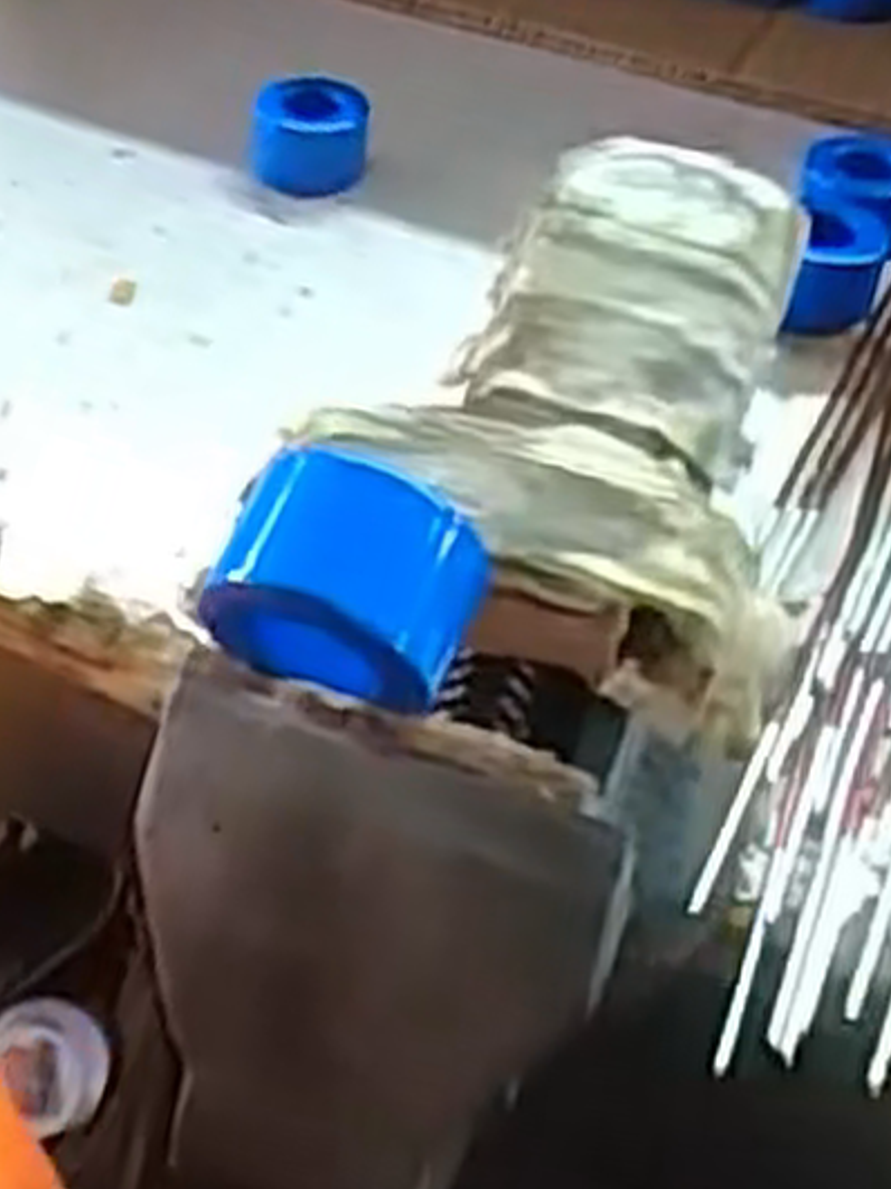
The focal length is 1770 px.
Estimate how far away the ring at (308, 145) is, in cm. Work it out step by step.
Edges: (308, 74), (308, 200)
Real span: about 3.0 cm
Span in pixels = 200 - 74 = 126 px
Distance = focal length * real span / span in pixels = 1770 * 3.0 / 126 = 42.1 cm
